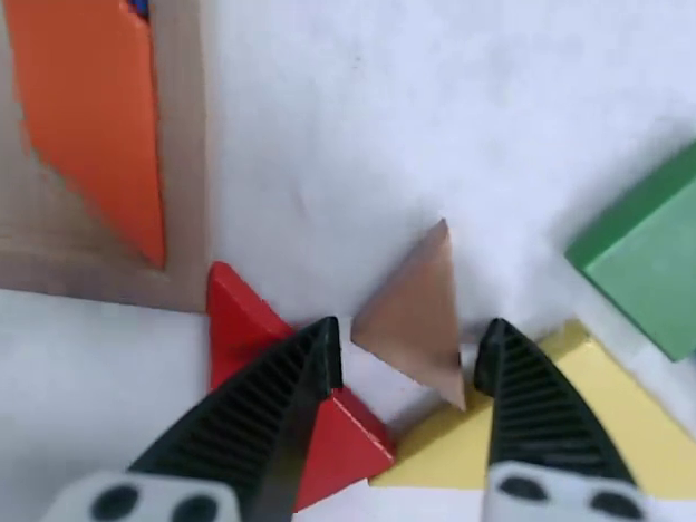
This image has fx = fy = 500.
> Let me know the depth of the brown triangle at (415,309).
about 109 millimeters
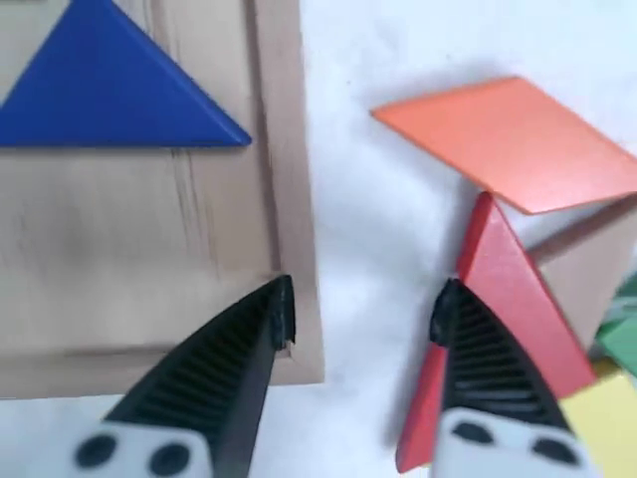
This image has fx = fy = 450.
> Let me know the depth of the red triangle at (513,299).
about 127 millimeters
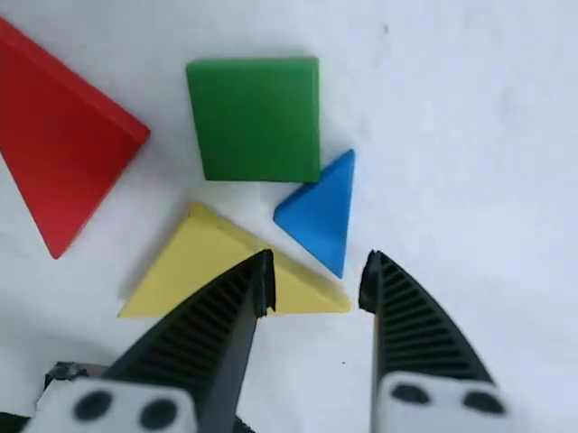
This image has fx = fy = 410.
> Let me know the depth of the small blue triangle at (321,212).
about 130 millimeters
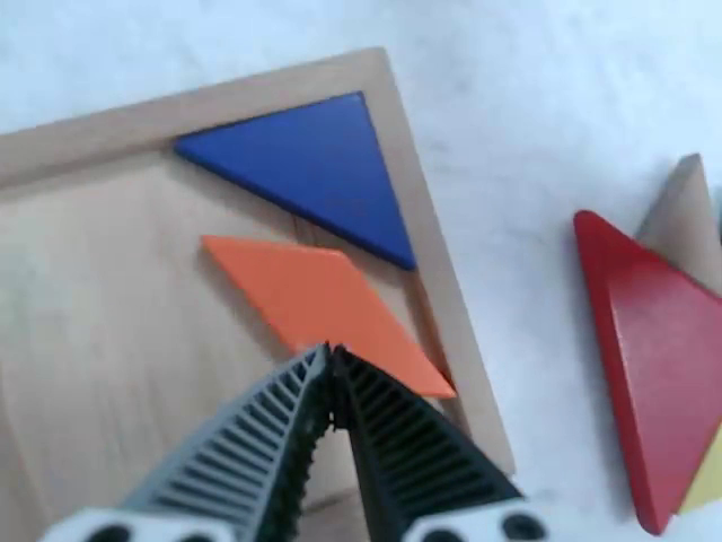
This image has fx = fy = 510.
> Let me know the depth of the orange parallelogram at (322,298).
about 126 millimeters
